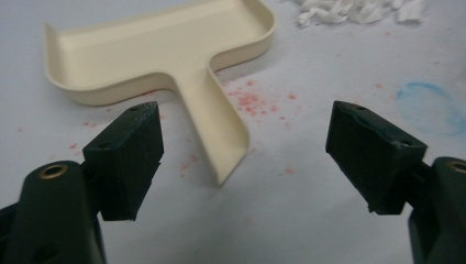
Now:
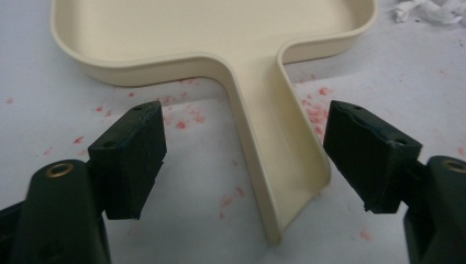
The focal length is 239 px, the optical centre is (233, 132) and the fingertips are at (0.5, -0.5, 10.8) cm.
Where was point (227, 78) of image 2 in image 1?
[175, 87]
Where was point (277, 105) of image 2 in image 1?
[216, 97]
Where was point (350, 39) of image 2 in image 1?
[261, 42]
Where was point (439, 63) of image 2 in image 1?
[335, 49]
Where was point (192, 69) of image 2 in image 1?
[150, 84]
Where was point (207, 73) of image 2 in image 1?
[162, 85]
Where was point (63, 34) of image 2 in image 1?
[52, 74]
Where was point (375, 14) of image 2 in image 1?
[276, 22]
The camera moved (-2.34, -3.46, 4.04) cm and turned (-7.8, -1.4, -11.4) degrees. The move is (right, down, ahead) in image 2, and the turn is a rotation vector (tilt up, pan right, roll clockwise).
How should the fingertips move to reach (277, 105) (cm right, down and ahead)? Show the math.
In image 1: (216, 97)
Lens distortion: small
Without the rotation = (216, 97) rotated by (7.8, 1.4, 11.4) degrees = (232, 61)
Shift in x = 232 - 277 = -45 px
Pixels from centre = 232 - 233 = -1 px
Depth = (focal length · move right - pixels from centre · move ahead) / shift = (239 · (-2.34) - (-1) · 4.04) / (-45) = (-559.26 - (-4.04)) / (-45) = -555.22 / (-45) = 12.3 cm
Right of the camera = (x - centre x) · depth / focal length = (277 - 233) · 12.3 / 239 = 2.3 cm
Down from the camera = (y - centre y) · depth / focal length = (105 - 132) · 12.3 / 239 = -1.4 cm
Offset = (right, down, depth) - fingertips = (2.3, -1.4, 12.3) - (0.5, -0.5, 10.8) = (1.8, -0.9, 1.5) cm
Is that point where the fingertips would close? no
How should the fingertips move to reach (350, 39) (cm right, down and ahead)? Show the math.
In image 1: (261, 42)
Lens distortion: small
Without the rotation = (261, 42) rotated by (7.8, 1.4, 11.4) degrees = (291, 11)
Shift in x = 291 - 350 = -59 px
Pixels from centre = 291 - 233 = 58 px
Depth = (focal length · move right - pixels from centre · move ahead) / shift = (239 · (-2.34) - 58 · 4.04) / (-59) = (-559.26 - 234.32) / (-59) = -793.58 / (-59) = 13.5 cm
Right of the camera = (x - centre x) · depth / focal length = (350 - 233) · 13.5 / 239 = 6.6 cm
Down from the camera = (y - centre y) · depth / focal length = (39 - 132) · 13.5 / 239 = -5.3 cm
Offset = (right, down, depth) - fingertips = (6.6, -5.3, 13.5) - (0.5, -0.5, 10.8) = (6.1, -4.8, 2.7) cm
Is that point where the fingertips would close? no
